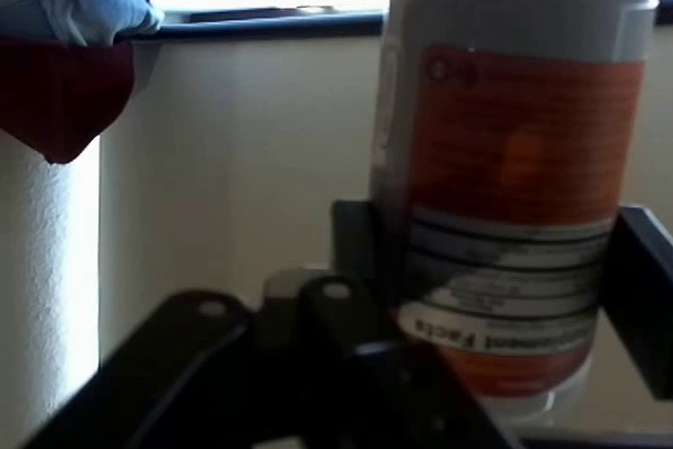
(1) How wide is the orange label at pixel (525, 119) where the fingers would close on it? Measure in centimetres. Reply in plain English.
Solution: About 4cm.
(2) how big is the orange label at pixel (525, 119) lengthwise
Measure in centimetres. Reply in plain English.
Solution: Around 6cm long.
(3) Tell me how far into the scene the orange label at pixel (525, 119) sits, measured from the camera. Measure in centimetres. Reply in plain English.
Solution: Roughly 14cm from the viewpoint.
